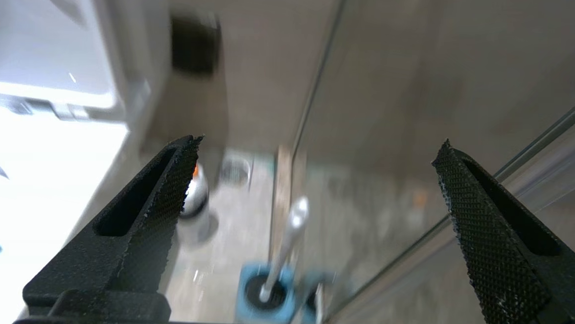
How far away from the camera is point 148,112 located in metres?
0.512

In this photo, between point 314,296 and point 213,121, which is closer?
point 314,296

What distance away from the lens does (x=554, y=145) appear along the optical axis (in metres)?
0.135

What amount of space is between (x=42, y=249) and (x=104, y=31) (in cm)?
24.3

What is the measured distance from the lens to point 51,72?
1.247 feet

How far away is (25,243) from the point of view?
0.327 meters

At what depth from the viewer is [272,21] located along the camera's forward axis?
0.646m

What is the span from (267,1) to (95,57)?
0.366 metres

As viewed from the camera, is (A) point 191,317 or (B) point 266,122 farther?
(B) point 266,122

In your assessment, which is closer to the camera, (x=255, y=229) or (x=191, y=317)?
(x=191, y=317)

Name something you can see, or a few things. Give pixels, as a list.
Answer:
- toilet brush (287,239)
- cleaner (193,199)

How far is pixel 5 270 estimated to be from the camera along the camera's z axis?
454mm

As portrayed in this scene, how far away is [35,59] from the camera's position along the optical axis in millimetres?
369

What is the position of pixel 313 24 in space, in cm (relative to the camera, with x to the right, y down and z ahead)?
(5.5, -28.1, 65.0)

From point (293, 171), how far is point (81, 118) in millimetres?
594

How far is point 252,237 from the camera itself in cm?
81.8

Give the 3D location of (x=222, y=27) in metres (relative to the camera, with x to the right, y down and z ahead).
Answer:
(-0.134, -0.280, 0.661)

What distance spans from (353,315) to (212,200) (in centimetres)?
61.9
